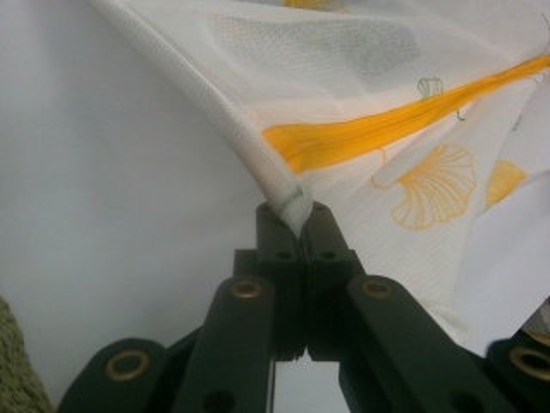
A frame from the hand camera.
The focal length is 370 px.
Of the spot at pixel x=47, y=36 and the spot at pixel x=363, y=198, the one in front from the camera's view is the spot at pixel x=47, y=36.
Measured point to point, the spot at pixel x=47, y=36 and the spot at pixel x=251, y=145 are 11.0 cm apart.
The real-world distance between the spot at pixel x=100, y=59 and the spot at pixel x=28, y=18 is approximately 3.1 cm.
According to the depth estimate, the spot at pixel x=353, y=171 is 21.2 cm from the camera.
